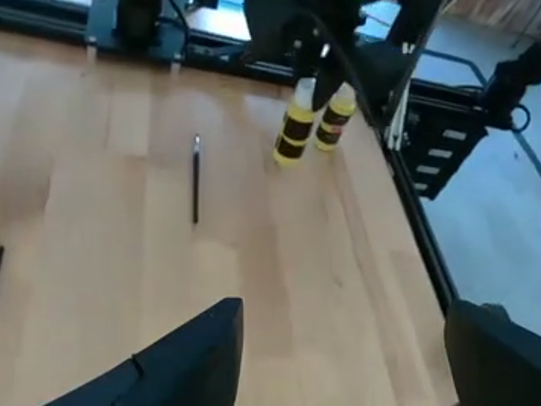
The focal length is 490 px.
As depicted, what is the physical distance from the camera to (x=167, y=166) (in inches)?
22.52

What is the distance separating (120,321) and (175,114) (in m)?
0.296

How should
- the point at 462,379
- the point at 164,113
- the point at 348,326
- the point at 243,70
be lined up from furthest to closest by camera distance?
the point at 243,70 > the point at 164,113 > the point at 348,326 > the point at 462,379

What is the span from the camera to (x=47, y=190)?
501 millimetres

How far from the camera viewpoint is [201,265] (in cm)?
49.4

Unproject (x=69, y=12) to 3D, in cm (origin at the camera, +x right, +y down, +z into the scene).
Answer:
(-26.6, -25.1, 68.3)

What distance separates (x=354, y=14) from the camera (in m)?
0.436

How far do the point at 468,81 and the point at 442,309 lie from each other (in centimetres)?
273.3

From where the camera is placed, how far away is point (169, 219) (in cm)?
52.1

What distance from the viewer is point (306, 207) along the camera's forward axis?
595mm

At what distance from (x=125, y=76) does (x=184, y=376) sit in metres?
0.640

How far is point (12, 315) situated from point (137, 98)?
0.323 m

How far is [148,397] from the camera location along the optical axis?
0.062 metres

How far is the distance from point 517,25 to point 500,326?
4.166 metres

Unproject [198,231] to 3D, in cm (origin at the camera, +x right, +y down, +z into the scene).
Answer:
(-7.5, 3.1, 52.1)

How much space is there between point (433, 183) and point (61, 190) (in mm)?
677

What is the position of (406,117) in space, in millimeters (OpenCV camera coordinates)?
(230, -142, 826)

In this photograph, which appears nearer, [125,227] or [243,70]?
[125,227]

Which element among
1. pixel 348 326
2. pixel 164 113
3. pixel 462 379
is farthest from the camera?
pixel 164 113

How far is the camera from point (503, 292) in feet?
6.002

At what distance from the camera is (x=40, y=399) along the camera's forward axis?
0.371 metres

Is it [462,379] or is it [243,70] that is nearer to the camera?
[462,379]
